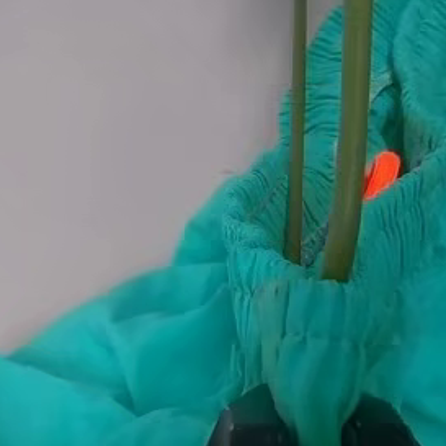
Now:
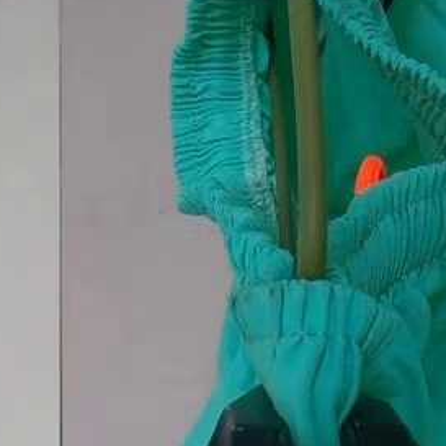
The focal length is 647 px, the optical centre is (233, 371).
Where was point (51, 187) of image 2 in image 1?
out of view
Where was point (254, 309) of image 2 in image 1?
moved
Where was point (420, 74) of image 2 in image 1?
moved
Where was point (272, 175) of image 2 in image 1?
moved
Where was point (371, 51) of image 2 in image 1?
moved
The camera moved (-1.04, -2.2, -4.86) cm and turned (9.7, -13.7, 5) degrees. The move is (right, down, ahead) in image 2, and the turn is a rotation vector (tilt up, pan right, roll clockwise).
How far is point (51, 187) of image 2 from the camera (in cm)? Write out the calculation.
In image 1: out of view, so can't triangulate
Estimated depth ≈ 43.4 cm
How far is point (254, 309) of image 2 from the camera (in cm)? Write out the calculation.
In image 1: it moved, so can't triangulate
Estimated depth ≈ 8.3 cm
